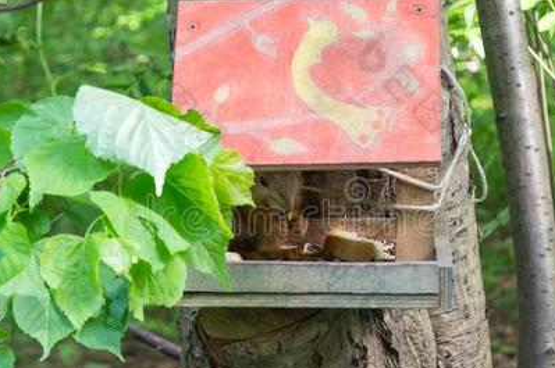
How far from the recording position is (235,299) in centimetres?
163

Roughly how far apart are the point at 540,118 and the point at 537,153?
0.10 m

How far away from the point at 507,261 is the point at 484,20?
312cm

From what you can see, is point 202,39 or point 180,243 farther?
point 202,39

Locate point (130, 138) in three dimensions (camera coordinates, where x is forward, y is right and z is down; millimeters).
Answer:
(1451, -187, -58)

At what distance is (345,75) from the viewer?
1.83 m

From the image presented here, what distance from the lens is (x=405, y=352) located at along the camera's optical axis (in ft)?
6.50

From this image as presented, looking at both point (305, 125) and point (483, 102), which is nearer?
point (305, 125)

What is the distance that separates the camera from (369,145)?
1.74m

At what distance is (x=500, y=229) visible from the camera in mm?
6080

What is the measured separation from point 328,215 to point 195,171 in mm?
487

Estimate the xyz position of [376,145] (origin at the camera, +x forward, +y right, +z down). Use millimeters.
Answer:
(1743, 151, -60)

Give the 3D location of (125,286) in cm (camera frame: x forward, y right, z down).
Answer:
(159, -21, 14)

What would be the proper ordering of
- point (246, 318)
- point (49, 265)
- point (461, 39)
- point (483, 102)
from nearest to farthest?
point (49, 265), point (246, 318), point (461, 39), point (483, 102)

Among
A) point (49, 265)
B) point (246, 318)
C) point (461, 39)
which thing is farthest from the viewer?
point (461, 39)

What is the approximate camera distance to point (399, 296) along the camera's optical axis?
5.26 feet

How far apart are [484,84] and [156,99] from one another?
3.78m

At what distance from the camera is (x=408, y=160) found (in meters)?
1.73

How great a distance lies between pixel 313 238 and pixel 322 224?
3 centimetres

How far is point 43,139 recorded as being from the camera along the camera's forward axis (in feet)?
5.25

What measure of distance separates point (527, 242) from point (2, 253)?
1.32 metres

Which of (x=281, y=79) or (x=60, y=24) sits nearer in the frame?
(x=281, y=79)

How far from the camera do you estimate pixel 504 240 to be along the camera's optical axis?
5.67 metres
